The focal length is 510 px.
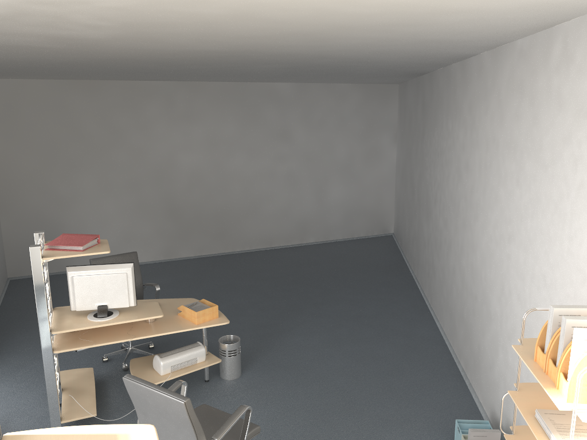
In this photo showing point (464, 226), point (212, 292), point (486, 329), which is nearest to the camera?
point (486, 329)

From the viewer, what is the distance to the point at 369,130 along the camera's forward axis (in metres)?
9.78

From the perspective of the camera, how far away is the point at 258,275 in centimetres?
793

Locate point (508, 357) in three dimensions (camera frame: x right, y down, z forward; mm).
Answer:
(1578, 1011, 3727)

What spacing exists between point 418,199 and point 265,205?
9.59 ft

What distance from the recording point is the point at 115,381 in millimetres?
4844

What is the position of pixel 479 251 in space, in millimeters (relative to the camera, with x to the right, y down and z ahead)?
(1636, 280, 4472)

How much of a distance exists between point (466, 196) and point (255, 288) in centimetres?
352

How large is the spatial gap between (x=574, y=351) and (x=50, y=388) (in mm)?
3632

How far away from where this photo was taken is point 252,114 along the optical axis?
882cm

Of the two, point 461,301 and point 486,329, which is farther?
point 461,301

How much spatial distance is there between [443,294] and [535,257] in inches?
106

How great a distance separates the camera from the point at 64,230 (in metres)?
8.00

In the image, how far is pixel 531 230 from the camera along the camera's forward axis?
3.33 metres

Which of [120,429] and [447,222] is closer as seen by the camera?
[120,429]

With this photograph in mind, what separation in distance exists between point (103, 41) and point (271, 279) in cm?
485

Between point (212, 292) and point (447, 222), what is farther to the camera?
point (212, 292)

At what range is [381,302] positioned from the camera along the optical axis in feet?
22.2

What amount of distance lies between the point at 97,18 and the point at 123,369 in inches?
140

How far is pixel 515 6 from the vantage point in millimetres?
2411

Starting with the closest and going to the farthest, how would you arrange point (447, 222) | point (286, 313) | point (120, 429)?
point (120, 429) < point (447, 222) < point (286, 313)

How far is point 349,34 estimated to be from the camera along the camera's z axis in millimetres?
3270

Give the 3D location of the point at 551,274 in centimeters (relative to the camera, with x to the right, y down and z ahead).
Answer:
(153, 32, 302)
